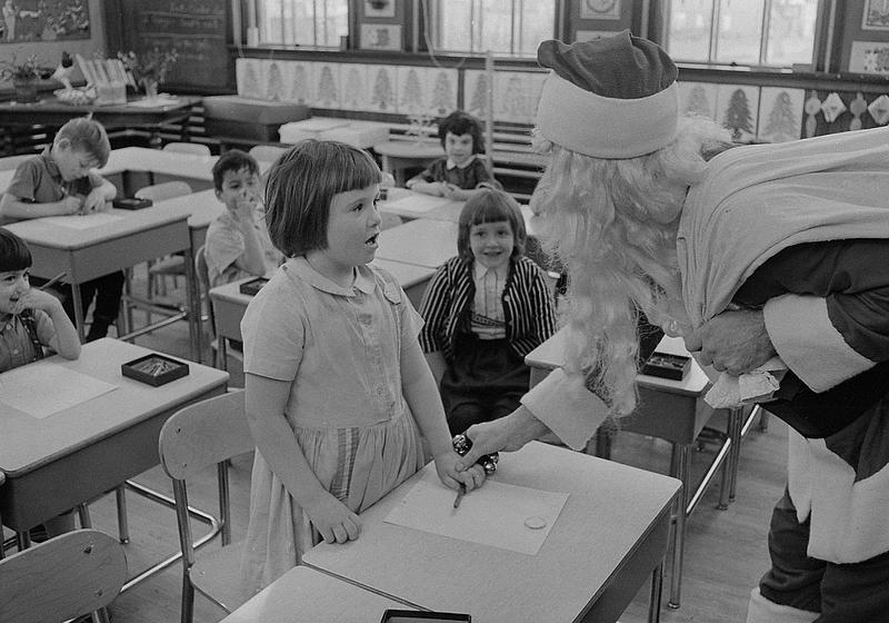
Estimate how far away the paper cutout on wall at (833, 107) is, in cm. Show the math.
Endpoints: (824, 118), (842, 100)
True size ≈ 15.8 cm
Size in the image = sqrt((842 - 824)^2 + (118 - 100)^2) = 25 px
Focal length ≈ 960 px
Distance from the camera = focal length * true size / size in the image = 960 * 15.8 / 25 = 606.7 cm
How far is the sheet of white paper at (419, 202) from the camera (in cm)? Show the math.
Endpoints: (382, 202), (445, 205)
True size ≈ 32.3 cm
Size in the image = sqrt((445 - 382)^2 + (205 - 202)^2) = 63 px
Distance from the camera = focal length * true size / size in the image = 960 * 32.3 / 63 = 492.2 cm
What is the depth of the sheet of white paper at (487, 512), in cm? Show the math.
Endpoints: (401, 498), (553, 526)
True size ≈ 28.4 cm
Size in the image = sqrt((553 - 401)^2 + (526 - 498)^2) = 155 px
Distance from the camera = focal length * true size / size in the image = 960 * 28.4 / 155 = 175.9 cm
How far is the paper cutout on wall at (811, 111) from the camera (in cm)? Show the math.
Endpoints: (814, 90), (810, 137)
True size ≈ 29.3 cm
Size in the image = sqrt((814 - 810)^2 + (137 - 90)^2) = 47 px
Distance from the camera = focal length * true size / size in the image = 960 * 29.3 / 47 = 598.5 cm
